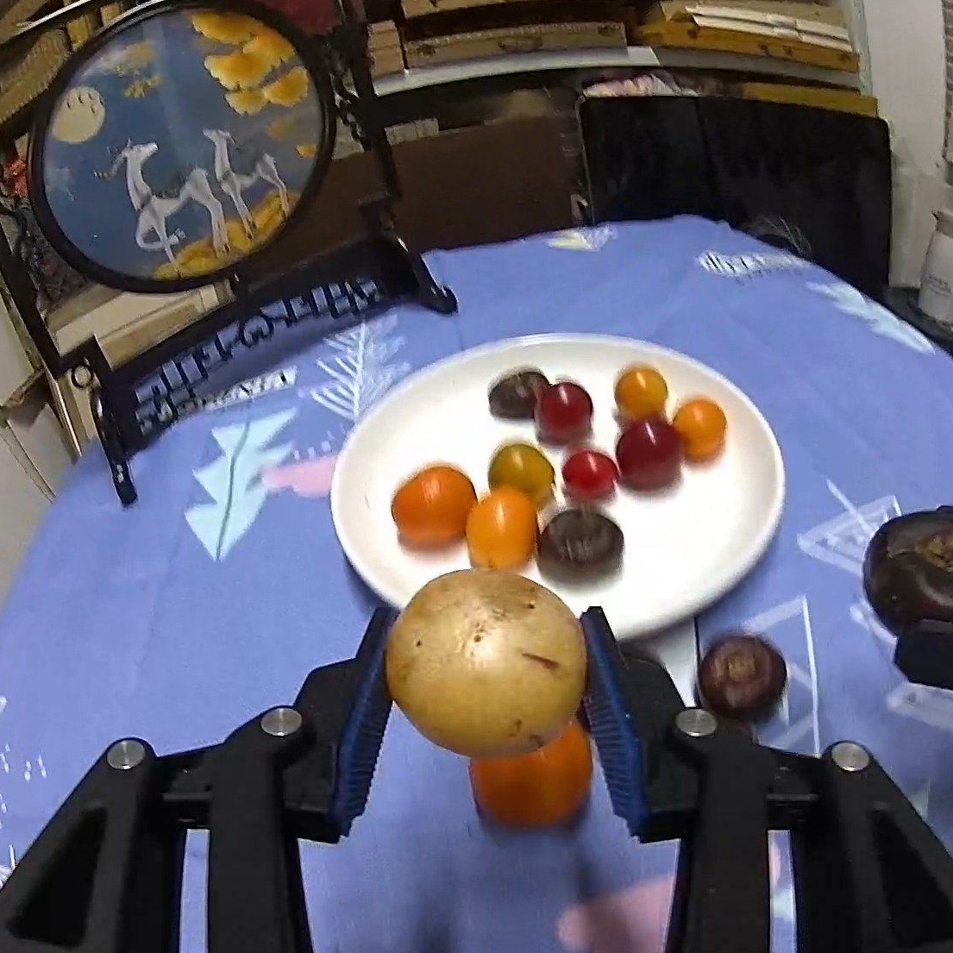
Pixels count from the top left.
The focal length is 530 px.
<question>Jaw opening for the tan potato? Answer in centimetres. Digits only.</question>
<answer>4.0</answer>
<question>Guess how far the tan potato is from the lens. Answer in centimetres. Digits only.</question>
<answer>9.3</answer>
